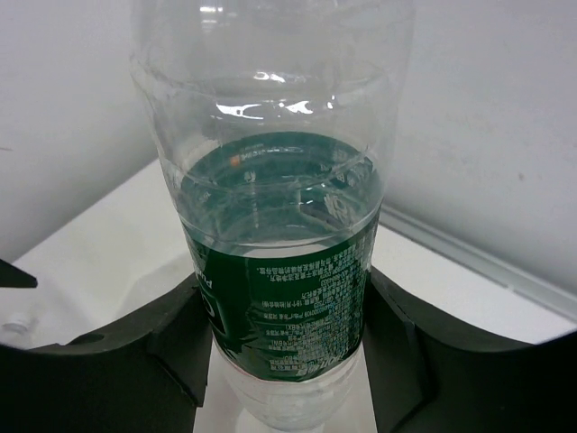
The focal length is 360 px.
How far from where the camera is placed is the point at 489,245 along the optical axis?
58.9cm

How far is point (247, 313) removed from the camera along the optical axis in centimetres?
10.3

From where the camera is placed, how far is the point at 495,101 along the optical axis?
43.9cm

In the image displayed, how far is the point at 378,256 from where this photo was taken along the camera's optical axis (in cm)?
59.1

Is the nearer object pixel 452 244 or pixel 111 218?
pixel 452 244

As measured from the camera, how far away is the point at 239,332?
11.0 cm

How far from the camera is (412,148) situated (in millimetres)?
569

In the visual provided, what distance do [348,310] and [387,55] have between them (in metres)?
0.462

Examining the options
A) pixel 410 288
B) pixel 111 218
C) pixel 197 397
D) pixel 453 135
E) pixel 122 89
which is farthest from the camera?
pixel 122 89

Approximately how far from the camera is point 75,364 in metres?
0.052

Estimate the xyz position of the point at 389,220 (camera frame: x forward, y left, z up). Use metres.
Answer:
(0.648, -0.172, 0.001)

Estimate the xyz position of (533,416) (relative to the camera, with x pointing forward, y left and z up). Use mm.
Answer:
(46, -32, -26)

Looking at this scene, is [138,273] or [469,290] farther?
[138,273]

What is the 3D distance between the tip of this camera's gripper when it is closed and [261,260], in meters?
0.059

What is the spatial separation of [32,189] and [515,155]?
0.882m

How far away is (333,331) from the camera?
4.47 inches

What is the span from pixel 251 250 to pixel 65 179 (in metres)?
0.851

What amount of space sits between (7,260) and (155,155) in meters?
0.399

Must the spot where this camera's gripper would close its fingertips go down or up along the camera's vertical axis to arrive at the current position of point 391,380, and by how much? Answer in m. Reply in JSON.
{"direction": "down", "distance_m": 0.024}

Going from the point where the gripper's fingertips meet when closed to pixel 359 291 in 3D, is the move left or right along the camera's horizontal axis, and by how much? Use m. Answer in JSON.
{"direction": "right", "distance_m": 0.024}

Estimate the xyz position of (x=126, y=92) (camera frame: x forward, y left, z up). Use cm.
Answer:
(80.0, 38.3, 29.2)

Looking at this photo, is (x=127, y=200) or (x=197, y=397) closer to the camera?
(x=197, y=397)

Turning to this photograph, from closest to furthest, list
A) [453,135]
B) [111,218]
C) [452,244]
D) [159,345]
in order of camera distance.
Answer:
[159,345]
[453,135]
[452,244]
[111,218]

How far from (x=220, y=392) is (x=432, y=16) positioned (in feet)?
1.813

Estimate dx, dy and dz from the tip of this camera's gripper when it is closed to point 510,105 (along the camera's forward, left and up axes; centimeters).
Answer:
(28.2, -26.8, 16.4)

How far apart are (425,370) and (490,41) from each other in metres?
0.448

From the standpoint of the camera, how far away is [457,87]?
46.0 cm
